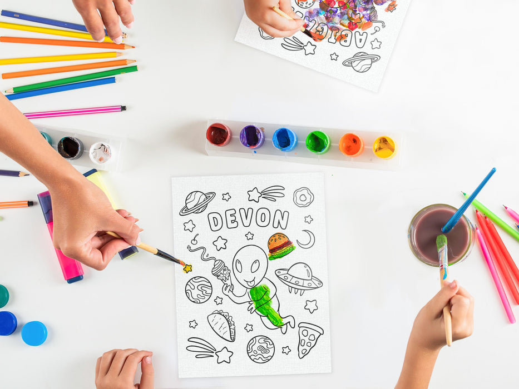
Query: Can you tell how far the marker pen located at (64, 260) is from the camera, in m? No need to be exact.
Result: 0.82 m
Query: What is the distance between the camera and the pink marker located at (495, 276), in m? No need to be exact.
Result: 0.77 m
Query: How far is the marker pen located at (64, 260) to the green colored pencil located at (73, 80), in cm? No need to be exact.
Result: 24 cm
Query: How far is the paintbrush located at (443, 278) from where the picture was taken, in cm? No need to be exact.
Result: 68 cm
